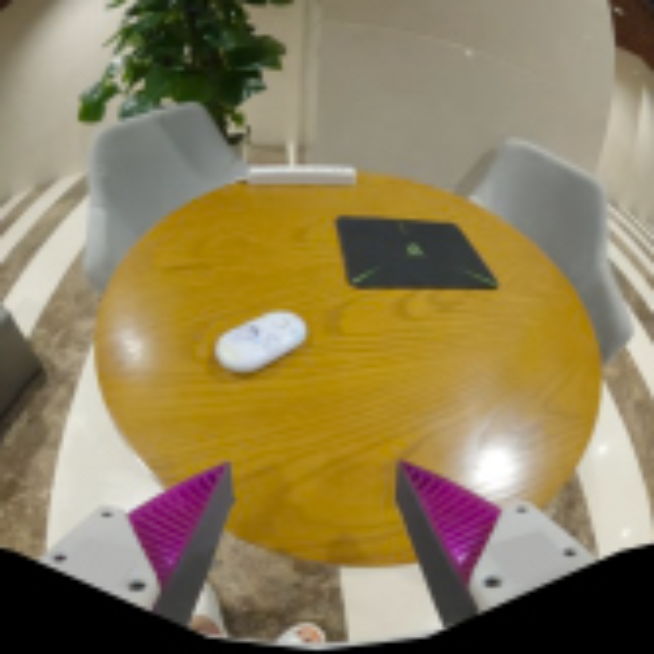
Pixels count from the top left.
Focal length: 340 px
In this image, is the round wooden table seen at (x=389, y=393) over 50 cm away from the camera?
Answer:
Nope
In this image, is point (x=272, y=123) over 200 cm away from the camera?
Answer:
Yep
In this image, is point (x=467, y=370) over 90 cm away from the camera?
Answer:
Nope
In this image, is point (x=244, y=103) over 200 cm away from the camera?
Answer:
Yep
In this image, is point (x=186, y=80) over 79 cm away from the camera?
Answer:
Yep
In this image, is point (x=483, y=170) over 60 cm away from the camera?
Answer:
Yep
